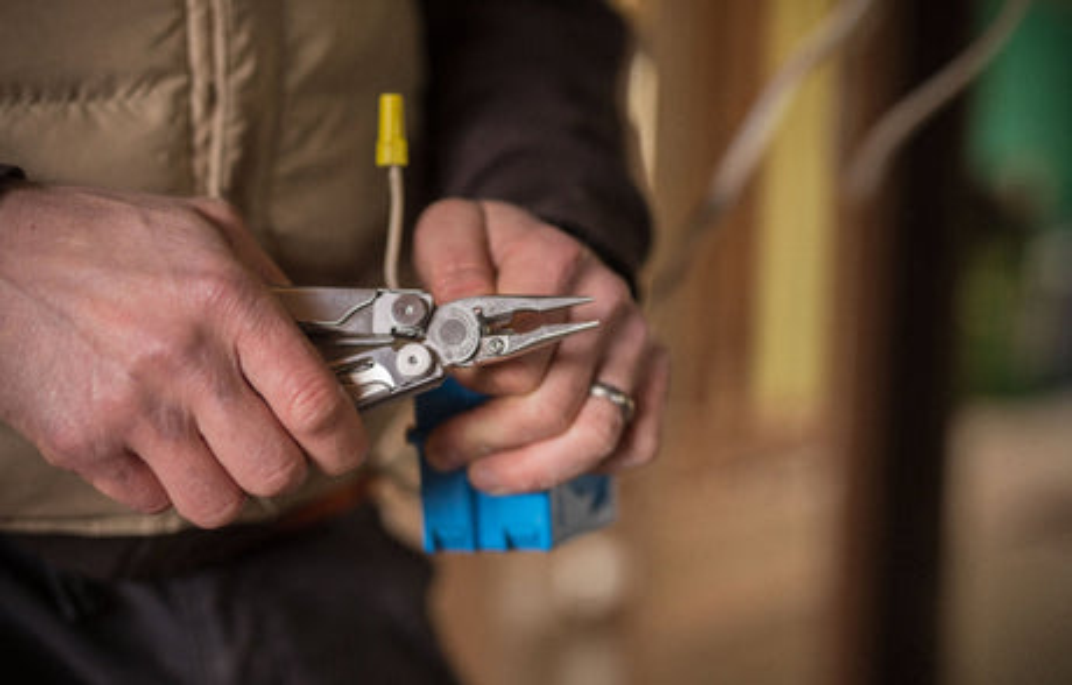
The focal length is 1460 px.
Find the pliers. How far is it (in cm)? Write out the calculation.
Position in the image: (415, 334)
Edge pixels: (308, 336), (597, 325)
Size in pixels = sqrt((597 - 308)**2 + (336 - 325)**2) = 289 px
Actual size ~ 9.2 cm
Distance = focal length * actual size / size in pixels = 1460 * 9.2 / 289 = 46.5 cm
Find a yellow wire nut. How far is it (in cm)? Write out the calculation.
Position in the image: (392, 133)
Edge pixels: (390, 94), (392, 164)
Size in pixels = sqrt((392 - 390)**2 + (164 - 94)**2) = 70 px
Actual size ~ 2.5 cm
Distance = focal length * actual size / size in pixels = 1460 * 2.5 / 70 = 52.1 cm
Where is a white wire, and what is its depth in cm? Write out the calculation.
Position in the image: (395, 224)
Edge pixels: (392, 287), (397, 166)
Size in pixels = sqrt((397 - 392)**2 + (287 - 166)**2) = 121 px
Actual size ~ 4.3 cm
Distance = focal length * actual size / size in pixels = 1460 * 4.3 / 121 = 51.9 cm
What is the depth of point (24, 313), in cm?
42.6
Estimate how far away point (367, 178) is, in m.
0.549
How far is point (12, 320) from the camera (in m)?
0.426
